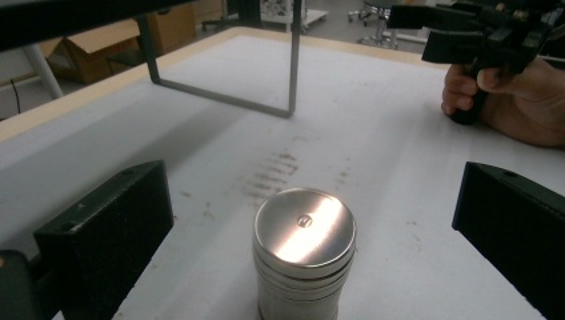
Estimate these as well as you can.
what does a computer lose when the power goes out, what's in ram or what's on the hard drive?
what's in ram

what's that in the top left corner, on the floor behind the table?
cardboard boxes

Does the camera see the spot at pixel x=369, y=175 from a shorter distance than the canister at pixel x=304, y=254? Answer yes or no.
no

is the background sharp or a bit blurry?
a bit blurry

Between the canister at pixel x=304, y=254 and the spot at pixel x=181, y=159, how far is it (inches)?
7.8

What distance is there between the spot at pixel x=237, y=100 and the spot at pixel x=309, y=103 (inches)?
3.4

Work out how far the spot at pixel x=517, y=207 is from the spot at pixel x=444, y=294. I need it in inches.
5.0

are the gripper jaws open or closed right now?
open

